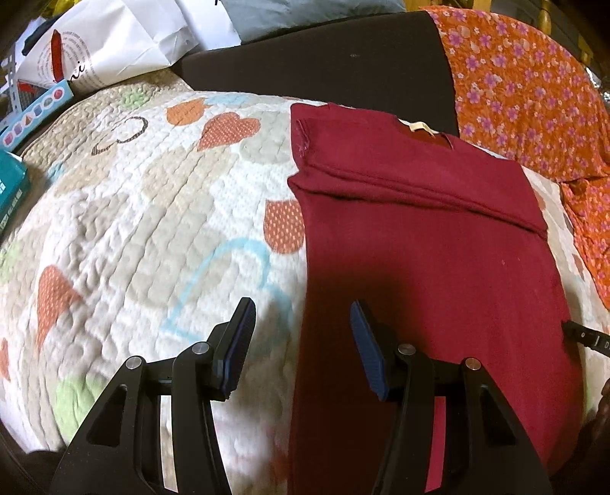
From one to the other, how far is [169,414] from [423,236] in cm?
23.7

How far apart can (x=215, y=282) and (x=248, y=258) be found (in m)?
0.032

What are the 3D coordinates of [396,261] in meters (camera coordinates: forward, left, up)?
(0.174, -0.074, -0.009)

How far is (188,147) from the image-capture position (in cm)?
25.2

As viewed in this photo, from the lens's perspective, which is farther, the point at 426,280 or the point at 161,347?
the point at 426,280

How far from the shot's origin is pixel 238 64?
0.365m

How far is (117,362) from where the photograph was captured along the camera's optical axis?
4.47 inches

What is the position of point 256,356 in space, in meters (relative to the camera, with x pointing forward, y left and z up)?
(0.138, 0.029, -0.068)

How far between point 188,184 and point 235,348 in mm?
199

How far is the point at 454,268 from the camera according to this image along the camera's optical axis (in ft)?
0.559

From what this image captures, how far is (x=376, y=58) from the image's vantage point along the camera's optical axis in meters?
0.313

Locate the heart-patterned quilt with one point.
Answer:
(152, 213)

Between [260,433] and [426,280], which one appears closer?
[260,433]

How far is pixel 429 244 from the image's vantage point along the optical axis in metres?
0.184

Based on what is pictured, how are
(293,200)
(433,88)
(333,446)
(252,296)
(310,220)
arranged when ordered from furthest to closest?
(433,88), (293,200), (310,220), (252,296), (333,446)

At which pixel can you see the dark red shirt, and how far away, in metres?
(438,243), 0.185 metres

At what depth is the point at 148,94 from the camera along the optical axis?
363 millimetres

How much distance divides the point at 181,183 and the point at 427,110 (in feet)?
1.496

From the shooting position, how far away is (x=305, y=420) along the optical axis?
4.32 inches
